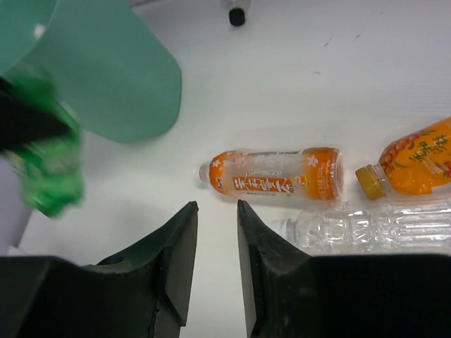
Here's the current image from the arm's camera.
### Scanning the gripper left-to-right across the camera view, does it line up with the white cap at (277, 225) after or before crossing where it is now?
After

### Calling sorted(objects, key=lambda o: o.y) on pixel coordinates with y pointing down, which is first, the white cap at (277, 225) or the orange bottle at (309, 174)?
The orange bottle

